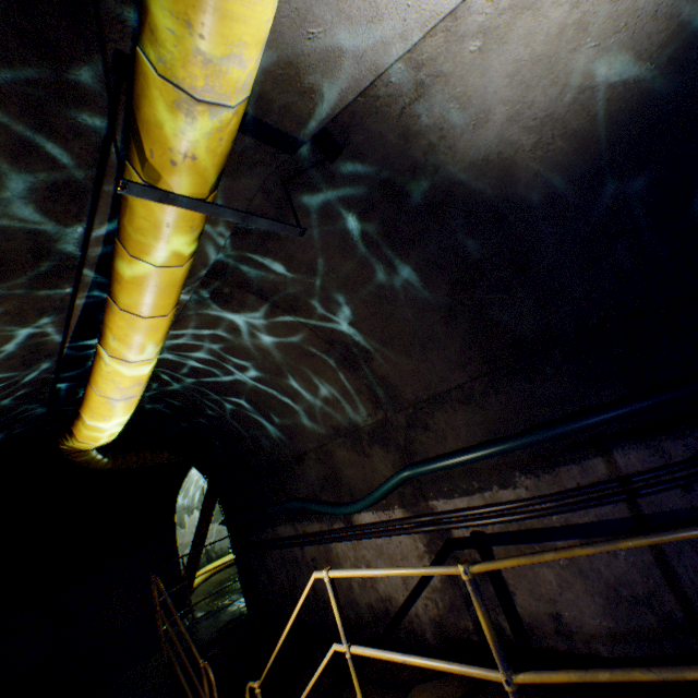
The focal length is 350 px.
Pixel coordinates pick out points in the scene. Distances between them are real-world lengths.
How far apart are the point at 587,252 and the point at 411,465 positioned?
247 cm

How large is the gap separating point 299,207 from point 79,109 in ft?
4.33

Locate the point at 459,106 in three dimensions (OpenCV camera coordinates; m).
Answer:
(0.69, -1.50, 2.16)

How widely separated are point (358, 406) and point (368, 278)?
5.31 feet

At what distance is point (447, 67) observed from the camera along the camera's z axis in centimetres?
199

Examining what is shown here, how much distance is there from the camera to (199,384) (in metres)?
4.94

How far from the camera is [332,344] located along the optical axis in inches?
148

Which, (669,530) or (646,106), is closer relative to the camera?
(669,530)

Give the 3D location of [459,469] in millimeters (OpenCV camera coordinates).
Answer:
(1067, 1162, 3365)

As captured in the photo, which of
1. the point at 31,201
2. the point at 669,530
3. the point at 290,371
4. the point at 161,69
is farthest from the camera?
the point at 290,371

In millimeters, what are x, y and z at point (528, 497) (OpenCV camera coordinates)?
(1498, 1243, 2914)

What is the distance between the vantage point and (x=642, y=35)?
205 cm

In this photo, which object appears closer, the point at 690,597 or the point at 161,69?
the point at 161,69

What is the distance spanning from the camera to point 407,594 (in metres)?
3.91

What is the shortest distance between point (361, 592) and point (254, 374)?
10.1ft

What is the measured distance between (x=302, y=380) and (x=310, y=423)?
717 millimetres

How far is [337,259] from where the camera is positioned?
118 inches

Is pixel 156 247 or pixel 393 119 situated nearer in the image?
pixel 156 247

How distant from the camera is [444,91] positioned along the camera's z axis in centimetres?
209

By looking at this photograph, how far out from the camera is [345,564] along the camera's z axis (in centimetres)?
461

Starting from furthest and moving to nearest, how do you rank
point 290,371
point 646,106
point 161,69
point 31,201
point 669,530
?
point 290,371 > point 646,106 > point 31,201 > point 669,530 > point 161,69

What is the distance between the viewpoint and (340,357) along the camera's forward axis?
3830 mm

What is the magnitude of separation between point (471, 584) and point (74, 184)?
307 centimetres
